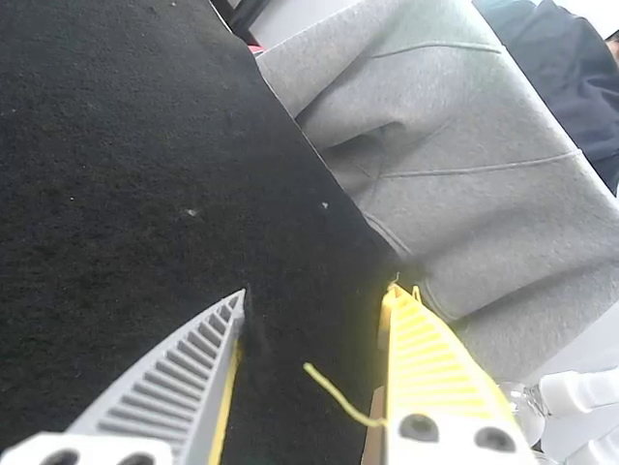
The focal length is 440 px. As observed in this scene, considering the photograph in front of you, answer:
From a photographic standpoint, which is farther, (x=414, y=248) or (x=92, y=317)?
(x=414, y=248)

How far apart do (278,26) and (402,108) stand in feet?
1.298

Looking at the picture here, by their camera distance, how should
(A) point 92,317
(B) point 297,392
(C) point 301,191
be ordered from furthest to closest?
(C) point 301,191, (B) point 297,392, (A) point 92,317

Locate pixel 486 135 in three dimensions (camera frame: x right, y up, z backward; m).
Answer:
(0.226, 0.112, -0.531)

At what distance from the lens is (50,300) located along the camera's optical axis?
192 millimetres

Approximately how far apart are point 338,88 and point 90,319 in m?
0.497

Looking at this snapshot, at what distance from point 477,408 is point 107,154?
9.41 inches

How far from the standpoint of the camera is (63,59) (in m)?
0.272

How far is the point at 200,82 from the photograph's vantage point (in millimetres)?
372

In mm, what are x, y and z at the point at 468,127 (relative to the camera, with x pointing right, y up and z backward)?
(208, 123, -538)

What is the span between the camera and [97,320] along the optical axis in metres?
0.202

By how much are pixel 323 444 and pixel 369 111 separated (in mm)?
444

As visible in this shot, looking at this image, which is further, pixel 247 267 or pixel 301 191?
pixel 301 191

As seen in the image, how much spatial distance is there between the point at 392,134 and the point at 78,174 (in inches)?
17.43

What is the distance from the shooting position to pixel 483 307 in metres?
0.625

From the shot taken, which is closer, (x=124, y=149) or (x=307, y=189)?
(x=124, y=149)

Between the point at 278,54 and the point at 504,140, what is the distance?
0.319 meters

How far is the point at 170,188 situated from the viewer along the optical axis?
0.281 meters

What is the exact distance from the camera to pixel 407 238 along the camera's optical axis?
0.614 meters

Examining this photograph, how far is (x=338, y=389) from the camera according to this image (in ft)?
0.963

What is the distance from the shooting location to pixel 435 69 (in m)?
0.535

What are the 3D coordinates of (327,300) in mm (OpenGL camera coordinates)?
(22, -56, -338)

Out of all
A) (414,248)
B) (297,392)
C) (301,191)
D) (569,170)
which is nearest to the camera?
(297,392)
